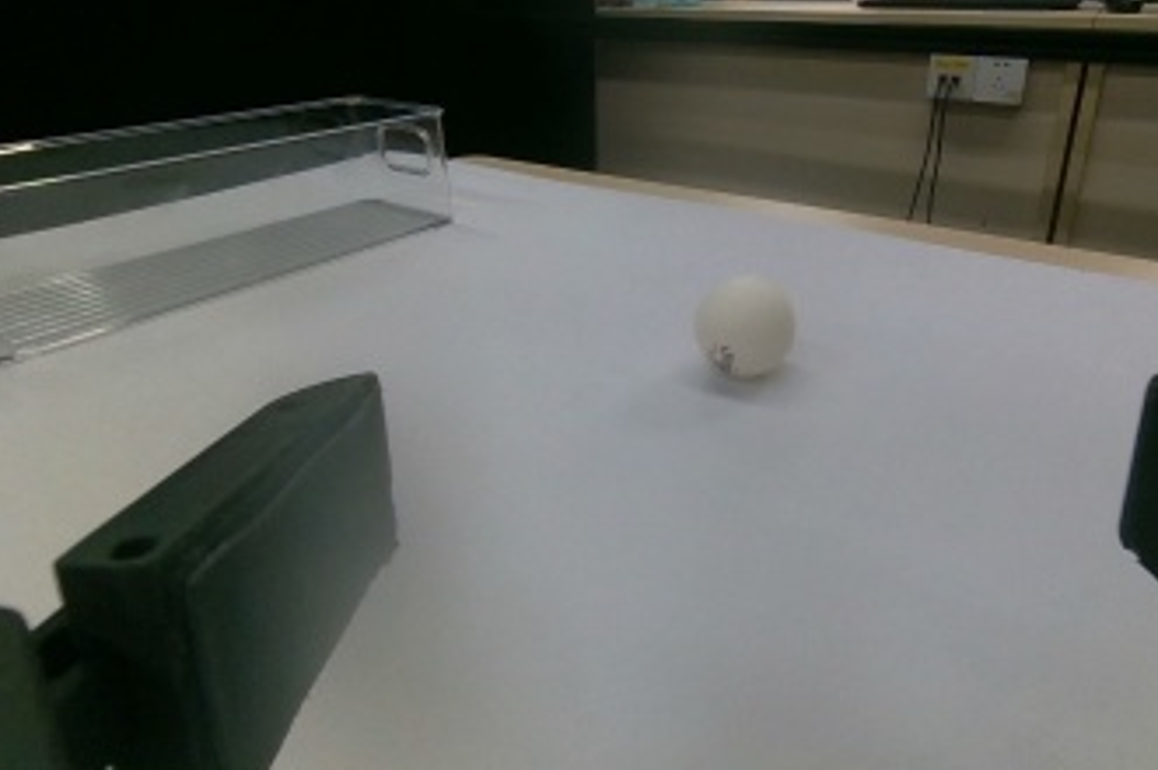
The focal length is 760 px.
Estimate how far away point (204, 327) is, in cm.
36.2
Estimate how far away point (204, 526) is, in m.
0.06
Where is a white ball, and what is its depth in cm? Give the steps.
Location: (743, 313)
Edge pixels: (743, 278), (743, 376)
Span in the image = 376 - 278 = 98 px
Physical span ≈ 3.8 cm
Depth = focal length × physical span / span in the image = 760 × 3.8 / 98 = 29.5 cm
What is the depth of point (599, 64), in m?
1.86
